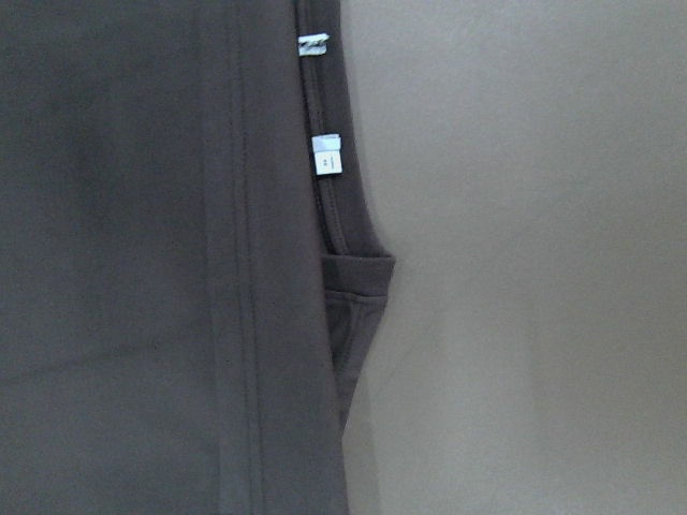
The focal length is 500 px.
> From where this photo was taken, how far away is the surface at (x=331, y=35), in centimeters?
23.1 cm
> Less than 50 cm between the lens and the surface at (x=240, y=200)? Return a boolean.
true
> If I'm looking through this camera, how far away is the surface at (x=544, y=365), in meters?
0.226 m
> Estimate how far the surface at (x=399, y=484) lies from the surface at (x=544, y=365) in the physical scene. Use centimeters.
8.6 cm
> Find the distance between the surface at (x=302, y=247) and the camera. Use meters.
0.222 m
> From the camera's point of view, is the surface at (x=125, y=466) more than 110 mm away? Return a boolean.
true
